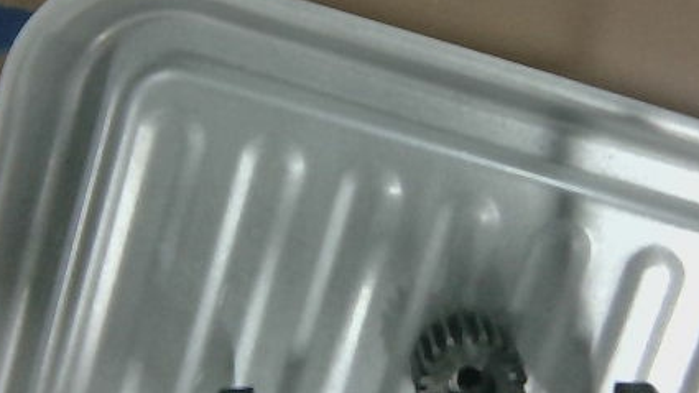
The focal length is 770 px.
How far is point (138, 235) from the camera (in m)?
0.15
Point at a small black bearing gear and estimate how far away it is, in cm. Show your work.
Pixel: (467, 374)
Endpoints: (416, 389), (520, 359)
Apparent span = √((520 - 416)² + (389 - 359)²) = 108 px
Real span ≈ 2.1 cm
Distance from the camera = focal length · real span / apparent span = 770 · 2.1 / 108 = 15.0 cm
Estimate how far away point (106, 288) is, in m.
0.15
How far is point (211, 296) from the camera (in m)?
0.15
